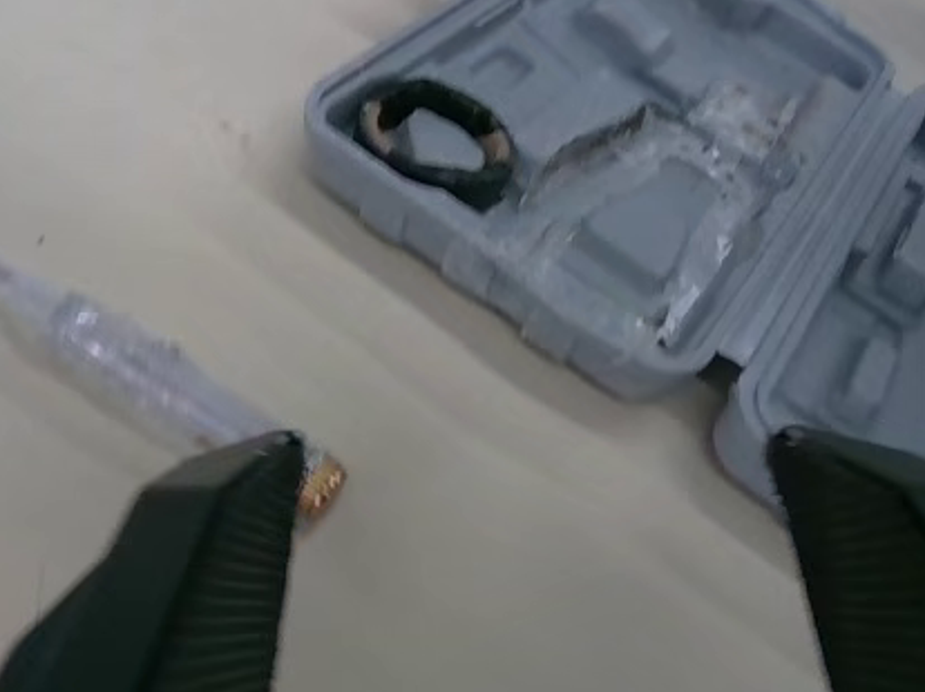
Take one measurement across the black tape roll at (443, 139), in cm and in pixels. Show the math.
Real size: about 4.2 cm
Edge pixels: (363, 103), (511, 170)
Size in the image = sqrt((511 - 363)^2 + (170 - 103)^2) = 162 px
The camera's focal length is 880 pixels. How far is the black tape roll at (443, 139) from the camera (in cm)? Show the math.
Distance = focal length * real size / size in the image = 880 * 4.2 / 162 = 22.8 cm
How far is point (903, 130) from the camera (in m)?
0.285
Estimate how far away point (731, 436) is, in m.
0.199
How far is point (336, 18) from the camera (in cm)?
27.0
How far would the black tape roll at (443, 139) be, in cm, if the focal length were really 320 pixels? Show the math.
Distance = focal length * real size / size in the image = 320 * 4.2 / 162 = 8.3 cm
